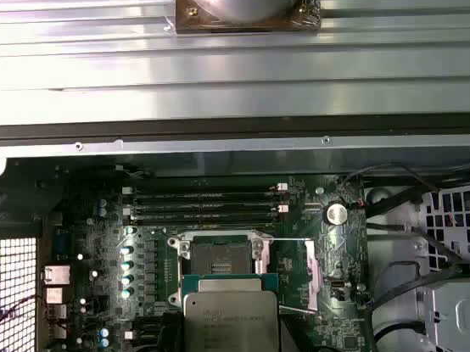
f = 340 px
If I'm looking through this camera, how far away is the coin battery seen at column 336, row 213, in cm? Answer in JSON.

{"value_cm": 32.5}

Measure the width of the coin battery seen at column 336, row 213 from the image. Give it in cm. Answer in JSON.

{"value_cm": 2.4}

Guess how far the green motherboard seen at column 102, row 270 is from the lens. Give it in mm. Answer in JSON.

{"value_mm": 329}

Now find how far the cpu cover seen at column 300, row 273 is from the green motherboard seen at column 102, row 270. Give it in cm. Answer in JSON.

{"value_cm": 19.4}

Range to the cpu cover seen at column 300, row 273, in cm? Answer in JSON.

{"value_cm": 32.5}

